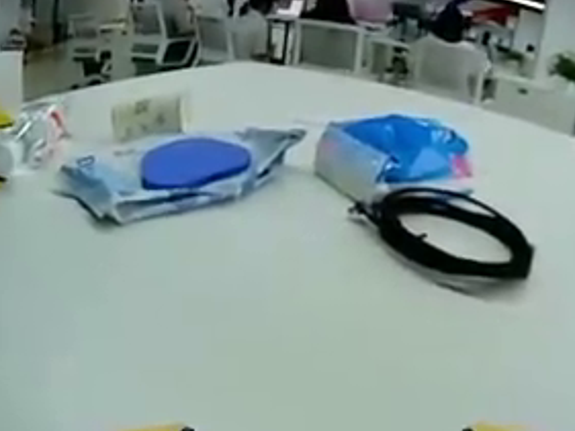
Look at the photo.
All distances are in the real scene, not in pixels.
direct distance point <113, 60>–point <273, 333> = 457.9cm
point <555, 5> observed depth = 477.5cm
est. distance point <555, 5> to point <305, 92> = 608.2cm
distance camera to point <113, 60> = 406.7cm
